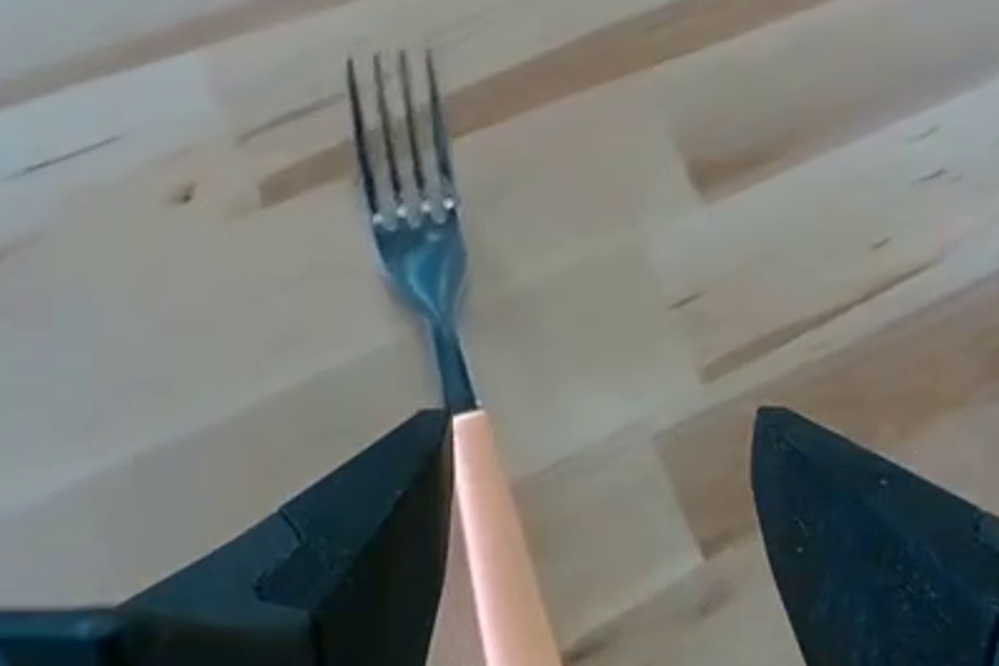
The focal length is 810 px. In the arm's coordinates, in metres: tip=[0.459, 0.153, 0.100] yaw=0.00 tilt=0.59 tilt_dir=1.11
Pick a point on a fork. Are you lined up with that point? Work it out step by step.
Fork: pixel (414, 199)
Where the gripper would land: (464, 448)
Gap right in the image ≈ -0.015 m
Gap up in the image ≈ 0.065 m
Image right, in the arm's axes = (cos(yaw), sin(yaw)) = (cos(0.00), sin(0.00)) = (1.000, 0.000)
Image up, in the arm's axes = (-sin(yaw), cos(yaw)) = (0.000, 1.000)
Move = gap right * image right + gap up * image up = -0.015 * (1.000, 0.000) + 0.065 * (0.000, 1.000) = (-0.015, 0.065) m
Target = tip + move = (0.459, 0.153) + (-0.015, 0.065) = (0.444, 0.218) m
Distance to move = sqrt((-0.015)^2 + 0.065^2) = 0.067 m
Lined up (within 0.02 m)? 0.067 >= 0.02, so no
